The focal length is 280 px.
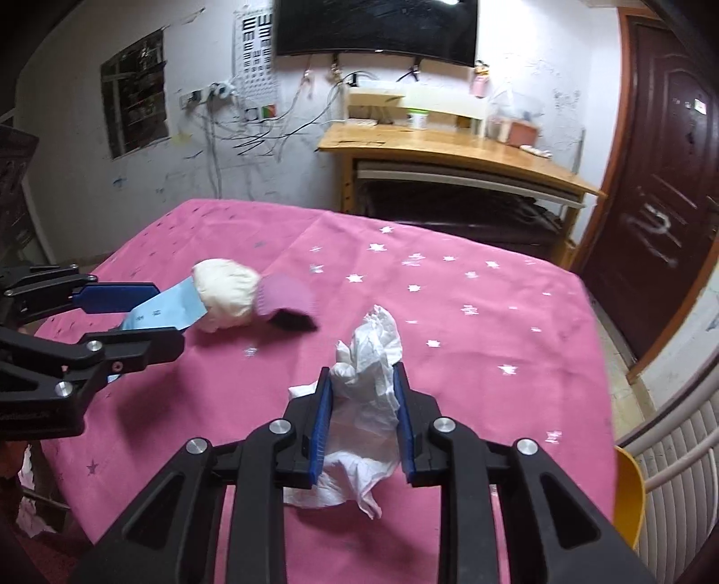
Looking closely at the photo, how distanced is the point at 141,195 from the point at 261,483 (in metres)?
2.074

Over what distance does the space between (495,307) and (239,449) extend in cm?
20.3

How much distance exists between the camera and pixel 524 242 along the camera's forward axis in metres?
1.000

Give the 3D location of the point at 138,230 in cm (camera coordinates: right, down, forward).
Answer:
(-162.9, -47.7, 151.6)

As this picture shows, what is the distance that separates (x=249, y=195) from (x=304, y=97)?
2.118 feet

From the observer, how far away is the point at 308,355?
0.559ft

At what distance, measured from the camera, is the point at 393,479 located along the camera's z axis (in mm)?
112

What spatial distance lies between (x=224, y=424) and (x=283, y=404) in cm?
3.8

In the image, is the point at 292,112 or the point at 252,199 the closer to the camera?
the point at 292,112

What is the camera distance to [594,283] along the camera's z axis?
4.360 feet

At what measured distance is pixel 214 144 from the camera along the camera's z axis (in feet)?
4.032

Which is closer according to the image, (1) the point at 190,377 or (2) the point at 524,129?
(1) the point at 190,377

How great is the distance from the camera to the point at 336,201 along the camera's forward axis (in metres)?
1.513

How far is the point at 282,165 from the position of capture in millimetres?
1354

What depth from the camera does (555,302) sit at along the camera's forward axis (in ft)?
0.684

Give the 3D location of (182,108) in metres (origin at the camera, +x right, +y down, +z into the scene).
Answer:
(-0.989, -1.053, 1.053)

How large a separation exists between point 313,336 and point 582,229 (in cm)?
193.4

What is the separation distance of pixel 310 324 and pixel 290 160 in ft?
4.608

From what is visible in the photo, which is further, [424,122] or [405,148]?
[424,122]

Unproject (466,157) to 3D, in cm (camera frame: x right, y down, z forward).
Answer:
(32.5, -41.8, 73.3)

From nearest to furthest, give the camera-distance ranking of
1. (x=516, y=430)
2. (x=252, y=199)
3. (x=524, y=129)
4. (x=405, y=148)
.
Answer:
(x=516, y=430) < (x=405, y=148) < (x=524, y=129) < (x=252, y=199)

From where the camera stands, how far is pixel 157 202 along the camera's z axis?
140.4 cm

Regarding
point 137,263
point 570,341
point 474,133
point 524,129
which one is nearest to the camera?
point 570,341
